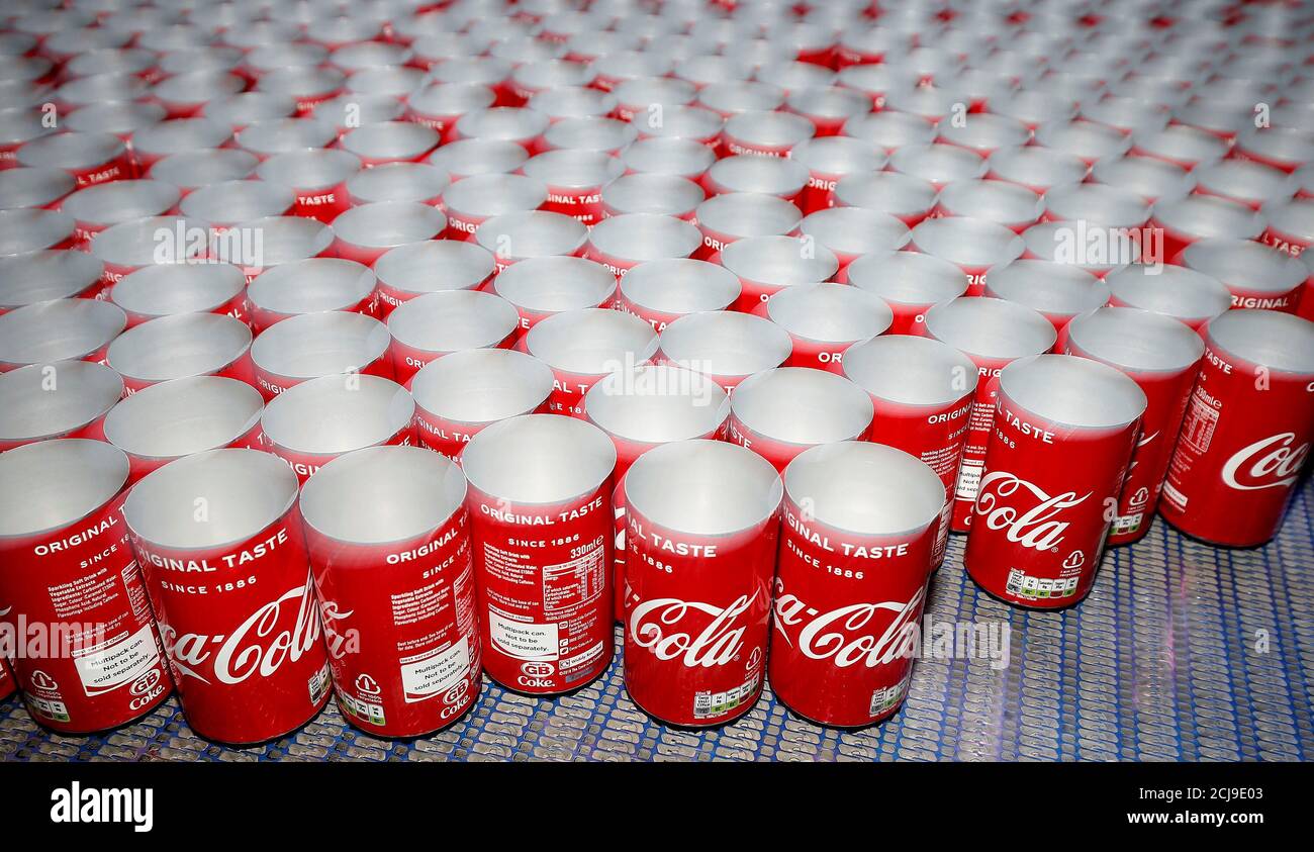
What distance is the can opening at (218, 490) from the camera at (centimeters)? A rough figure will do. 55 centimeters.
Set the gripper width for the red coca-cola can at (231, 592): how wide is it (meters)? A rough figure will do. 0.06 meters.
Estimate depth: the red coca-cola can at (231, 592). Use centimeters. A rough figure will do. 50 centimeters.
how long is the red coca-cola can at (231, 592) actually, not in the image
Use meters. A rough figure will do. 0.11 meters.
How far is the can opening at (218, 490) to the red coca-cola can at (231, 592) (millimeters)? 63 millimeters.
